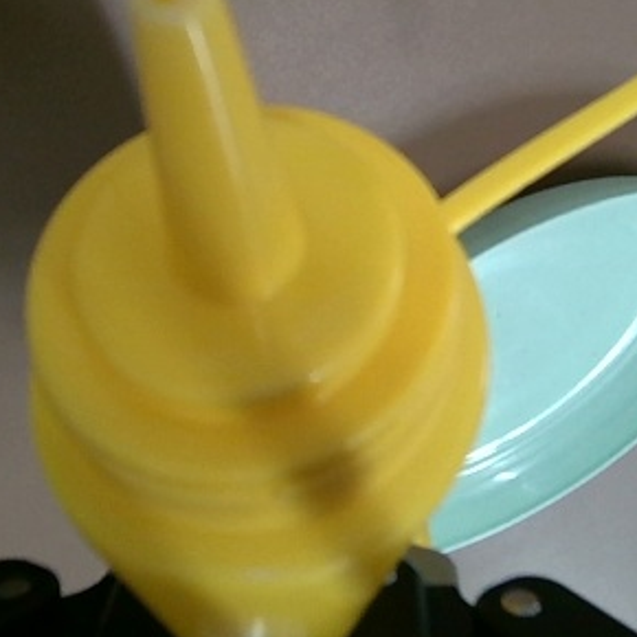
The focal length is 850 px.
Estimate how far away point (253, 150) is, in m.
0.081
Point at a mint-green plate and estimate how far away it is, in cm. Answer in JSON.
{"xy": [616, 284], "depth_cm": 32.2}
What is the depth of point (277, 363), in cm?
8.3
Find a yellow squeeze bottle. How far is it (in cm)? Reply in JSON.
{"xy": [260, 339], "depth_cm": 8.4}
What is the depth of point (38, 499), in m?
0.263
